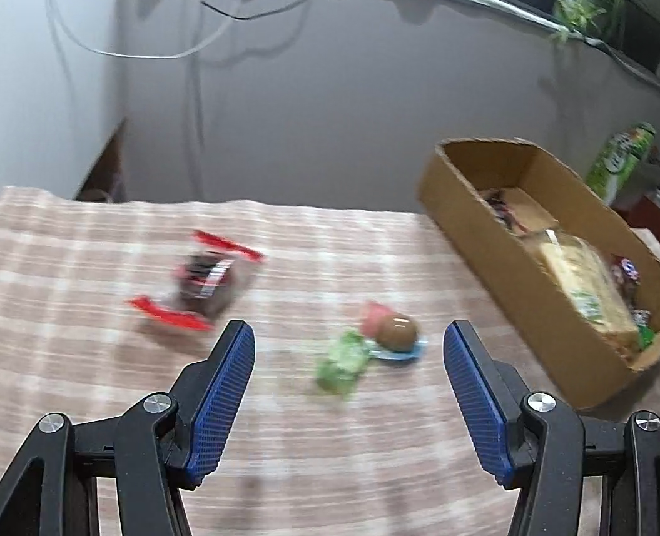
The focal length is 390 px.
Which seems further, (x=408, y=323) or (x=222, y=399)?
(x=408, y=323)

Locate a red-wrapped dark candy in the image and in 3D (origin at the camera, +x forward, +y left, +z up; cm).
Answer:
(204, 281), at (21.8, 7.4, -0.9)

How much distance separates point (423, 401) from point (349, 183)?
1.991ft

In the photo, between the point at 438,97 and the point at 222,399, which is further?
the point at 438,97

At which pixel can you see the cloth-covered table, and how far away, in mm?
(44,313), 200 mm

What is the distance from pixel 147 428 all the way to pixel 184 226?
0.741ft

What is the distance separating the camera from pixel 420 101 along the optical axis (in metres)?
0.651

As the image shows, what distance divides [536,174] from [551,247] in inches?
5.92

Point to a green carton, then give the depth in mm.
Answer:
[623, 156], 711 mm

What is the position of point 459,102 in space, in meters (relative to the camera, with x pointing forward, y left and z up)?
(0.657, -0.247, 0.313)

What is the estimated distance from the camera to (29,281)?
0.686ft

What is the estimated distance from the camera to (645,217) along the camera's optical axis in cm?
66.5

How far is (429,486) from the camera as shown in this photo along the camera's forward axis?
183mm

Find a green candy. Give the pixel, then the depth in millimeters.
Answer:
(341, 363), 221 millimeters

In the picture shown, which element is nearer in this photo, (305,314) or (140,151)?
(305,314)

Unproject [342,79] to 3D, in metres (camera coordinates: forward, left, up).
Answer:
(0.606, -0.019, 0.323)

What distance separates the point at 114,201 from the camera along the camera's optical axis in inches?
25.60

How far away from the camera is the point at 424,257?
30.6 cm

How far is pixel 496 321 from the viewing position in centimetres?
27.3

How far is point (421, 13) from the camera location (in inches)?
20.62

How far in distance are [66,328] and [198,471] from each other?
19.0 cm

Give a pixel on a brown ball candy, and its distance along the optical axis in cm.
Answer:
(398, 331), 23.4 cm
